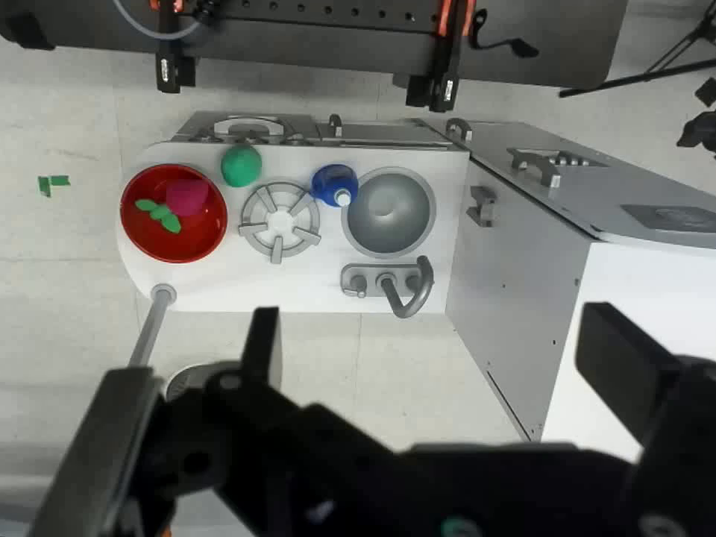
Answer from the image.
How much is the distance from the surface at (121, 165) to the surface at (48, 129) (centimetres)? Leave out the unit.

17

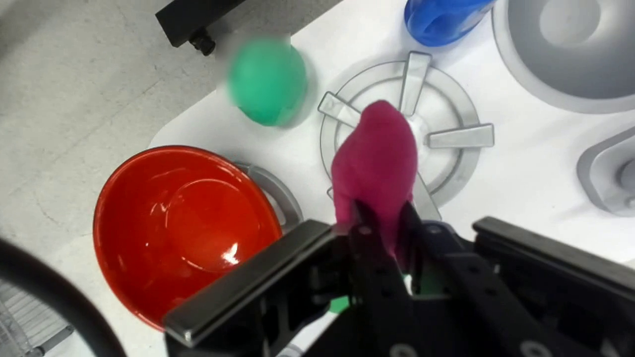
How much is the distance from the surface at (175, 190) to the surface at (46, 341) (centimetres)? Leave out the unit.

92

